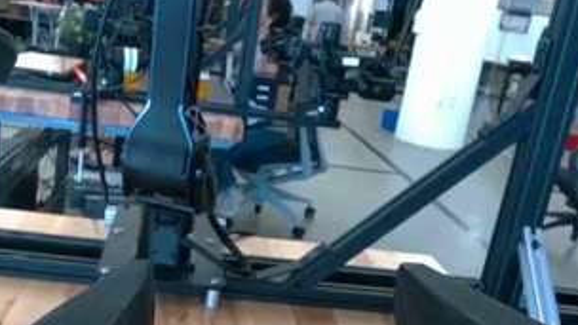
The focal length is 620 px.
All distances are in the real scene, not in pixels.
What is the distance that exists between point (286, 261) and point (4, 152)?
1.411 meters

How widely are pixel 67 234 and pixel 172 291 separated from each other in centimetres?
15.0

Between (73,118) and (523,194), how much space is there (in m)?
1.220

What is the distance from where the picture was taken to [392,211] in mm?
628

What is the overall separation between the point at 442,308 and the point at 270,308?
546mm

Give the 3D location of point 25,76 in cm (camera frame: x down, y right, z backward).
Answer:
(-24.4, -75.0, -169.5)

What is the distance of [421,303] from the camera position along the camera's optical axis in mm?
97

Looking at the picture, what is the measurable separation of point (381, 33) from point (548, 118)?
410.4 centimetres

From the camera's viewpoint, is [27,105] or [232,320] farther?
[27,105]

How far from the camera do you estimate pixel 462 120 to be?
4.685 meters

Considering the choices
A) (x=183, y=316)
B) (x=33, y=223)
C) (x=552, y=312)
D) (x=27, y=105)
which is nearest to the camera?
(x=183, y=316)

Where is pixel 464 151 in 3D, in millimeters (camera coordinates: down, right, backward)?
(-11, 174, -635)

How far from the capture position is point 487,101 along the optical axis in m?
4.932

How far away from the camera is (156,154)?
1.923ft

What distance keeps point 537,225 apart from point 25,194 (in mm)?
1870

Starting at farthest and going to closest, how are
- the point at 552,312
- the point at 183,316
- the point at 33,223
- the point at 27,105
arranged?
1. the point at 27,105
2. the point at 33,223
3. the point at 552,312
4. the point at 183,316

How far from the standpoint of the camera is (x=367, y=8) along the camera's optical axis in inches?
179.44

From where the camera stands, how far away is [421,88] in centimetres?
463.5

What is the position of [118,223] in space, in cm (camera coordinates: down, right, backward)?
(7.0, -19.7, -69.5)

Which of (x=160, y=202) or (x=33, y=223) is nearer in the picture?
(x=160, y=202)

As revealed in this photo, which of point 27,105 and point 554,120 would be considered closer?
point 554,120

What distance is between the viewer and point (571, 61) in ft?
1.986

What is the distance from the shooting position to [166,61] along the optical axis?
0.560 metres
